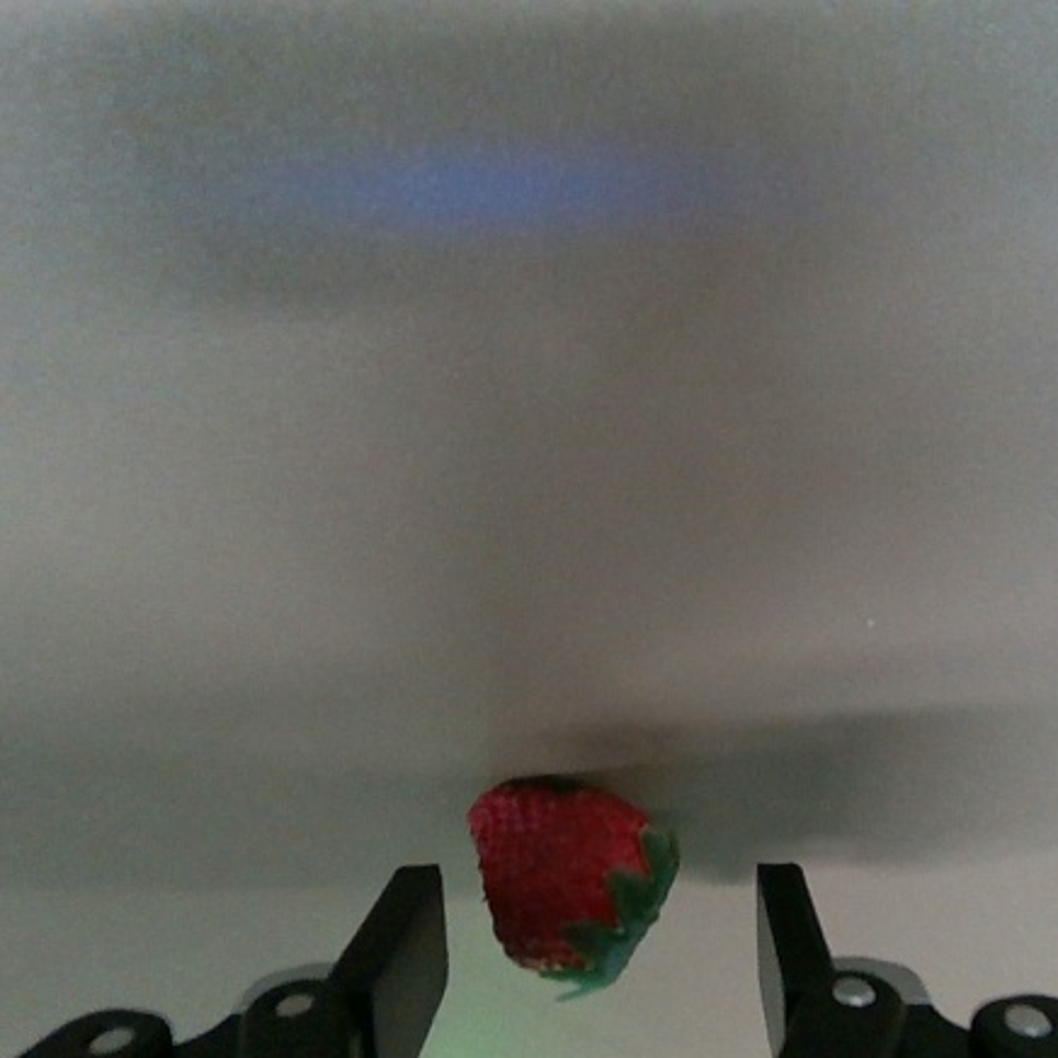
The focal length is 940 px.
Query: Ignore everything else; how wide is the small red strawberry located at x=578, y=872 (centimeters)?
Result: 3 centimeters
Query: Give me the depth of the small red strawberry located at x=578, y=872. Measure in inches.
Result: 6 inches
